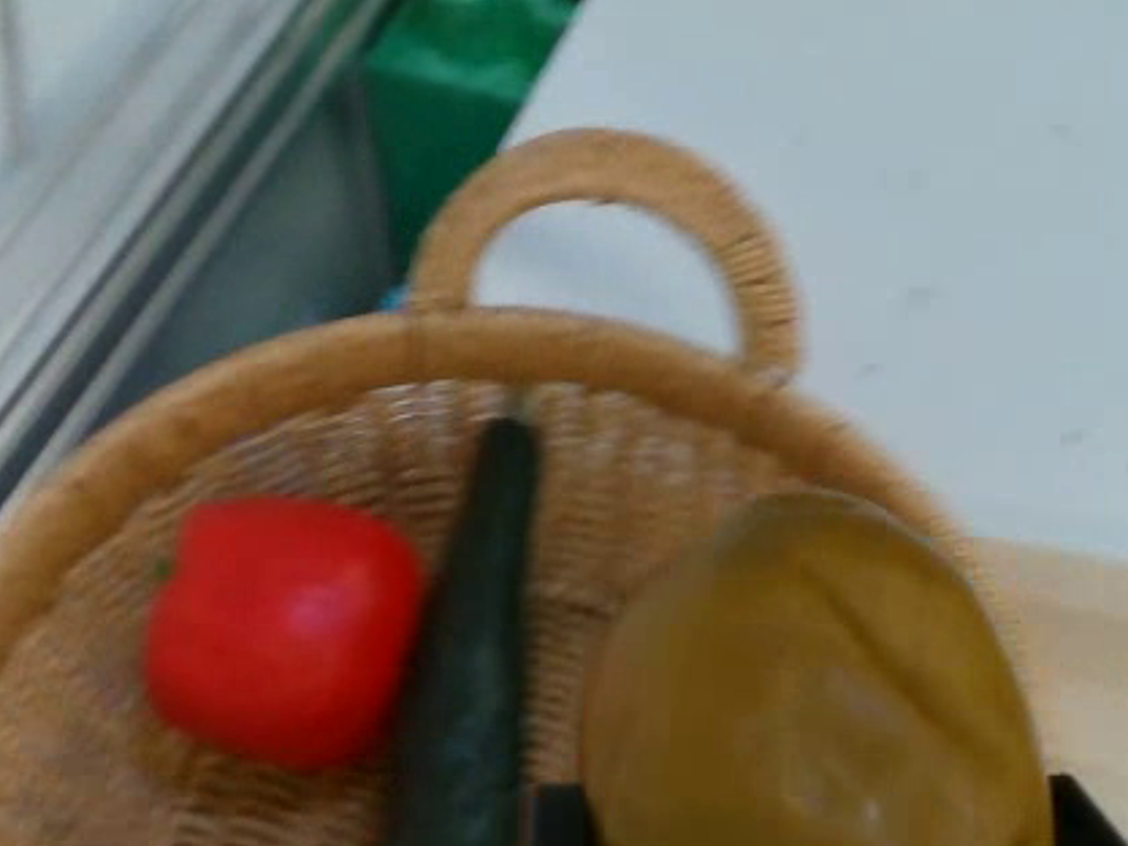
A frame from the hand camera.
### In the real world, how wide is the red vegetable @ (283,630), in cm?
roughly 6.4 cm

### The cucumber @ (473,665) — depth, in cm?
roughly 40.4 cm

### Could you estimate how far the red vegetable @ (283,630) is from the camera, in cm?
roughly 39.7 cm

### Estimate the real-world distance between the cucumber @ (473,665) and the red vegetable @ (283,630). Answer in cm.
roughly 4.7 cm

